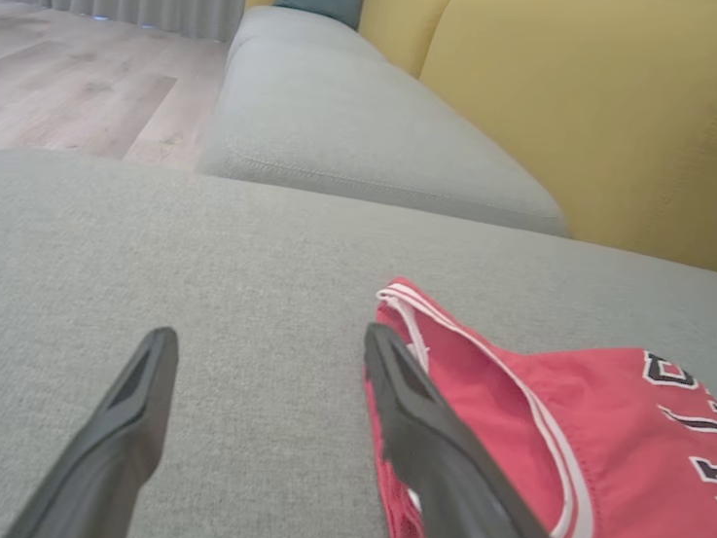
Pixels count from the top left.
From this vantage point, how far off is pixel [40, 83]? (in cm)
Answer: 169.6 cm.
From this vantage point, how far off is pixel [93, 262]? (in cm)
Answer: 27.8 cm.
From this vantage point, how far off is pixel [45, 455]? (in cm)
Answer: 17.1 cm.
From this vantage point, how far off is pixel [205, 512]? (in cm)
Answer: 17.7 cm.
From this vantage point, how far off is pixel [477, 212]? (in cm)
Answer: 72.5 cm.
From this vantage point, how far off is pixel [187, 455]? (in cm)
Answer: 19.2 cm.
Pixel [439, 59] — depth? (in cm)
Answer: 150.6 cm.
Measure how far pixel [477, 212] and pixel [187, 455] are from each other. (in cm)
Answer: 60.5 cm.
